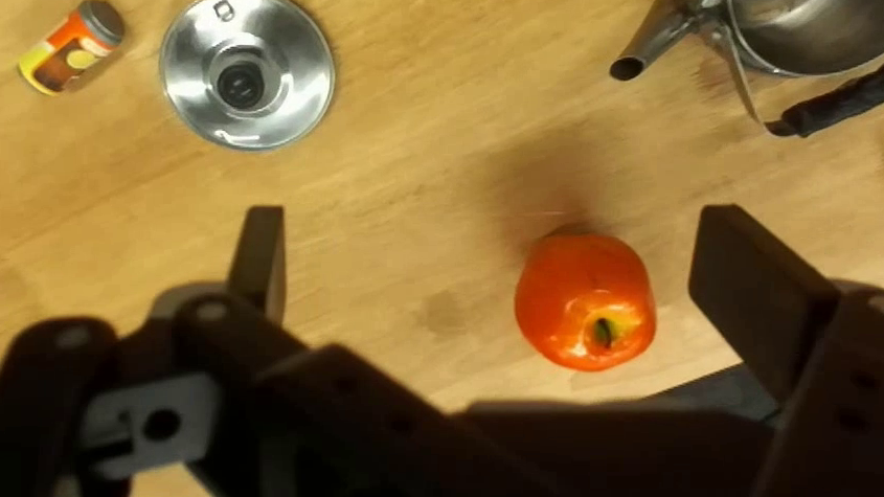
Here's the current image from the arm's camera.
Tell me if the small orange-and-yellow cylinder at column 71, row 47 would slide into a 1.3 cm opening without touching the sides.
no
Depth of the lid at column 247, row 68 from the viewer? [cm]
40.0
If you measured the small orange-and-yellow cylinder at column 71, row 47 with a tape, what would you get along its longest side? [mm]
61
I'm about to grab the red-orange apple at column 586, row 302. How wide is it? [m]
0.074
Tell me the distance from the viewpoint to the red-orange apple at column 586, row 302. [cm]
40.3
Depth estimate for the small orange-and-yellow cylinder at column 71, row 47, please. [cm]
39.5
